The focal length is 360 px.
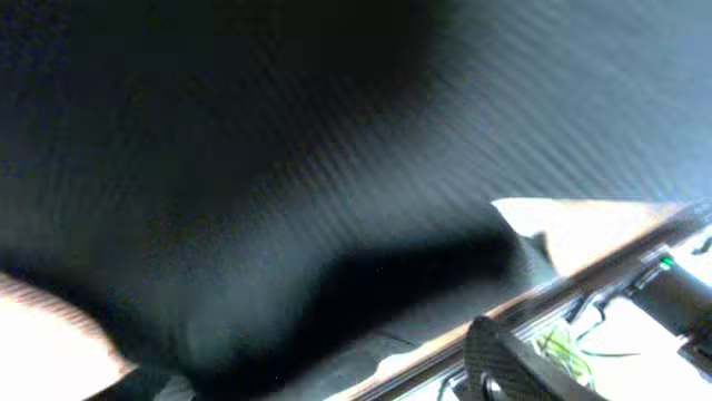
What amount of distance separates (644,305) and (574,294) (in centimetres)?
7.7

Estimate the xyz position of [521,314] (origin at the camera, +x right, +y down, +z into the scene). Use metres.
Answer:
(0.161, 0.111, 0.353)

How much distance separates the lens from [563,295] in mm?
367

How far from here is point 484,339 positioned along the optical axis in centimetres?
8.6

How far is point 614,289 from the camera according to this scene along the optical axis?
0.381m

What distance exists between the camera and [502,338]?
7.7 cm

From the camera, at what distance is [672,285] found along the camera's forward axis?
0.361m

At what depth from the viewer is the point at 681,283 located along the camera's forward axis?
358 millimetres

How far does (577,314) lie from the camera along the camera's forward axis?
0.385 meters

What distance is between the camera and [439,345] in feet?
1.042

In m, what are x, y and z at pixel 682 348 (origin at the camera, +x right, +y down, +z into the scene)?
(0.308, 0.139, 0.340)

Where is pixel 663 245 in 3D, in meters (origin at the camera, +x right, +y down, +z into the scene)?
(0.334, 0.048, 0.390)

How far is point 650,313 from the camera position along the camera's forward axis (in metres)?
0.369
